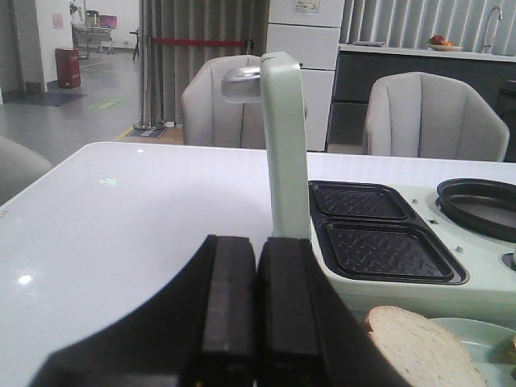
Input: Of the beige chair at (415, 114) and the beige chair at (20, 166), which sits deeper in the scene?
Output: beige chair at (415, 114)
